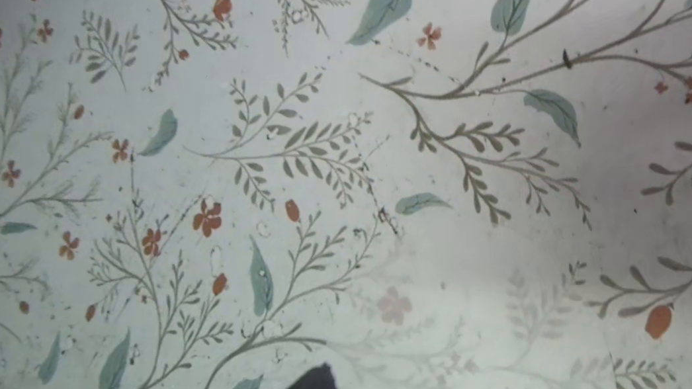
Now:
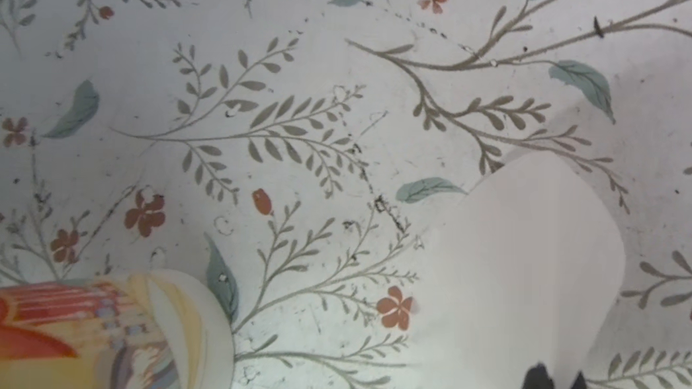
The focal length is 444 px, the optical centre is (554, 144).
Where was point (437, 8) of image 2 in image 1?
[431, 45]
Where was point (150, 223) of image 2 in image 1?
[210, 226]
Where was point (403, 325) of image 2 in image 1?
[398, 321]
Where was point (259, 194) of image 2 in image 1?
[290, 204]
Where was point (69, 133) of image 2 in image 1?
[156, 151]
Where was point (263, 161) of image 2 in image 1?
[294, 177]
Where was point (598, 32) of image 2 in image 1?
[566, 63]
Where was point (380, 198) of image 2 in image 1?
[382, 210]
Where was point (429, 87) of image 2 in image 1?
[423, 114]
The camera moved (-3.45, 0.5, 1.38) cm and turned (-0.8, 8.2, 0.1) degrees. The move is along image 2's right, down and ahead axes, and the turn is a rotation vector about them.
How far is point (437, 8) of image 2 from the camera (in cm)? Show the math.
Match in image 1: (431, 45)
Lens distortion: small, but non-square pixels can throw off triangulation
Depth: about 16.1 cm
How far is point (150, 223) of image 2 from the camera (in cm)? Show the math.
Match in image 1: (210, 226)
Lens distortion: small
Corrected for the turn = (210, 226) rotated by (0.8, -8.2, -0.1) degrees = (96, 231)
Disparity in x = 96 - 150 = -54 px
Pixels from centre = 96 - 554 = -458 px
Depth = (focal length * move right - pixels from centre * move ahead) / disparity = (444 * (-3.45) - (-458) * 1.38) / (-54) = (-1531.8 - (-632.04)) / (-54) = -899.76 / (-54) = 16.7 cm
